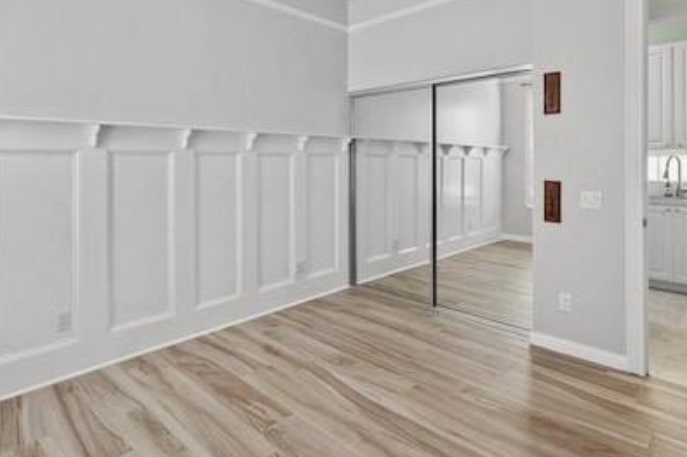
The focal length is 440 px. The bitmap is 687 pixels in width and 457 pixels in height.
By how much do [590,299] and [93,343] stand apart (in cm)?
317

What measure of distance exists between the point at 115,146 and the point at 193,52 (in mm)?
923

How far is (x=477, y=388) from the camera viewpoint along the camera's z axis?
2.74 metres

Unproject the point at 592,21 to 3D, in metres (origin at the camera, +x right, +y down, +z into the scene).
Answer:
(1.56, -1.33, 2.81)

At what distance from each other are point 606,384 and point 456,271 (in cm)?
212

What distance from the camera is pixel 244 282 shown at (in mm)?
3557

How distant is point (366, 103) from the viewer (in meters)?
4.34

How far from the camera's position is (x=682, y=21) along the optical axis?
14.5 feet

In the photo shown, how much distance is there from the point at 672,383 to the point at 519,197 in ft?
9.26

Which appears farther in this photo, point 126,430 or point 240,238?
point 240,238

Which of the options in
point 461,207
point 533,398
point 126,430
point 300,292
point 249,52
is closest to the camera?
point 126,430

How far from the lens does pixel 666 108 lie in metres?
4.63

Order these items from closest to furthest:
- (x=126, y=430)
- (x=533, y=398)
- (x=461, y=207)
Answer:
(x=126, y=430) → (x=533, y=398) → (x=461, y=207)

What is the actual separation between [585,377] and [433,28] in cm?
281

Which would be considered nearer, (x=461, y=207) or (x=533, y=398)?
(x=533, y=398)

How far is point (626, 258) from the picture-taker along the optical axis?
2903mm

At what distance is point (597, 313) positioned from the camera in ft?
10.1

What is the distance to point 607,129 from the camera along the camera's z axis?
9.35 ft

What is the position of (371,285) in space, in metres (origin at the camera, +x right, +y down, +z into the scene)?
(0.25, 0.54, 4.62)

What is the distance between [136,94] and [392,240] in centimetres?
288

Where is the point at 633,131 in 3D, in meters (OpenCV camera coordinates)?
(1.72, -0.61, 2.76)

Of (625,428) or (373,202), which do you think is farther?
(373,202)

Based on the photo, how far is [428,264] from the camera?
4564 mm
